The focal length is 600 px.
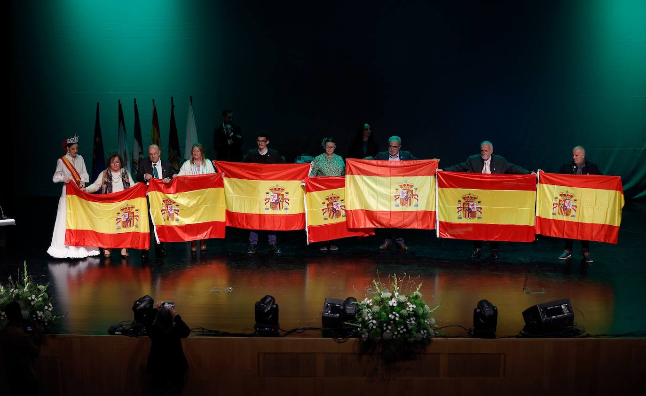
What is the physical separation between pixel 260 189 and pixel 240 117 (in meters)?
4.09

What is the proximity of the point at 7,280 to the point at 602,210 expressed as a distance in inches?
289

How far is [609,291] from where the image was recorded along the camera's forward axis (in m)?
6.58

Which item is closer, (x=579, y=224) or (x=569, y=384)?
(x=569, y=384)

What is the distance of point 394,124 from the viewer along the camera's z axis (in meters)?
11.8

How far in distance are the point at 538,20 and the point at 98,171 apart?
8.52 metres

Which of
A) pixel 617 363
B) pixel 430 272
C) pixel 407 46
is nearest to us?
pixel 617 363

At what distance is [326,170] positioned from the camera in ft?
27.1

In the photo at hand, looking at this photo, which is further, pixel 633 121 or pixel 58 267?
pixel 633 121

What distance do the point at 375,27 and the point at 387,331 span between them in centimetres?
776

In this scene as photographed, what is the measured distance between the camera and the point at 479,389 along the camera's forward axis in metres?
5.18

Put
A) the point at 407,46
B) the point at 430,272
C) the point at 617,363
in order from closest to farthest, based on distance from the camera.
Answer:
the point at 617,363 < the point at 430,272 < the point at 407,46

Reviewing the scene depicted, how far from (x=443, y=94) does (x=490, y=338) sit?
7.34 meters

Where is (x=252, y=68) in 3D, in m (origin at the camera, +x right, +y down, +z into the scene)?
(-1.38, -2.54, 11.74)

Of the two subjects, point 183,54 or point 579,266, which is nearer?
point 579,266

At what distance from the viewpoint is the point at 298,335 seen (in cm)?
530

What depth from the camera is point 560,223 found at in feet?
25.7

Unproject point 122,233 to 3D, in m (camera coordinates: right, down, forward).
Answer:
(-2.66, 0.47, 7.91)

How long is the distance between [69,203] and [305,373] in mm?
4460

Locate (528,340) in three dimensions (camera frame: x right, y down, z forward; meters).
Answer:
(1.76, 1.22, 5.12)

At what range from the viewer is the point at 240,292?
6520 mm

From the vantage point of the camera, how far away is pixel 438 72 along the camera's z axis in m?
11.6

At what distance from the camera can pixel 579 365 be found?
203 inches
